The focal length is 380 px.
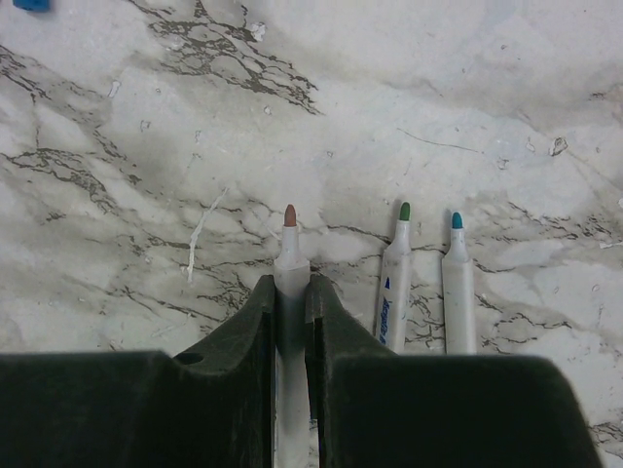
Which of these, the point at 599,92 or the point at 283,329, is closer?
the point at 283,329

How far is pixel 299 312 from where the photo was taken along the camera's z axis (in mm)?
135

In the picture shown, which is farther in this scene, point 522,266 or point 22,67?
point 522,266

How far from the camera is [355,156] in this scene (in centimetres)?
15.6

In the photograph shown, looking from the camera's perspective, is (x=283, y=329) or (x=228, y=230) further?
(x=228, y=230)

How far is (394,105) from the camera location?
153 mm

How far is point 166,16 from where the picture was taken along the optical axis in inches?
5.59

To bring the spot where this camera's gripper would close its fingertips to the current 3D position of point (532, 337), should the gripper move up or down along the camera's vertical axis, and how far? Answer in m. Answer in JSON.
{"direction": "down", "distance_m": 0.029}

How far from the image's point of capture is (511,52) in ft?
0.497

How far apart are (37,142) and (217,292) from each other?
0.091m

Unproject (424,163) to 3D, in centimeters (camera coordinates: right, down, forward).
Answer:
(4.6, -3.0, 15.8)

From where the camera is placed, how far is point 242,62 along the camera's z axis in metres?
0.147

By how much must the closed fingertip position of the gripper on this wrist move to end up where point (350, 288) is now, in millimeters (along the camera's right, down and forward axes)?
(23, 4, 17)

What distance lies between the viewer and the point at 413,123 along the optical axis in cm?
15.5

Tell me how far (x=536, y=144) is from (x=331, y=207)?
0.090m

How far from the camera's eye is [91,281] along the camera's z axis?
15.9 centimetres

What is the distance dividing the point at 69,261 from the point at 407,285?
0.460 ft

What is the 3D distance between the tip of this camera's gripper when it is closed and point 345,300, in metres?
0.029

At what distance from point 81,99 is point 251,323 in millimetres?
116

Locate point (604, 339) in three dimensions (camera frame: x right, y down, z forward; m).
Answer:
(0.138, 0.049, 0.179)

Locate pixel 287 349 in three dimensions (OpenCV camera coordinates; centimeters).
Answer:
(-0.9, 3.9, 13.3)

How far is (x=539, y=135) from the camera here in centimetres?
15.8

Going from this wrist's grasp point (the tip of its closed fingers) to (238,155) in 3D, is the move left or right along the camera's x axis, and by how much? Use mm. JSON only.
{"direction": "left", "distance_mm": 23}

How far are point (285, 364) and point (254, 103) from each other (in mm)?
98

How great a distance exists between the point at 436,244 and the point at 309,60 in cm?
9.1
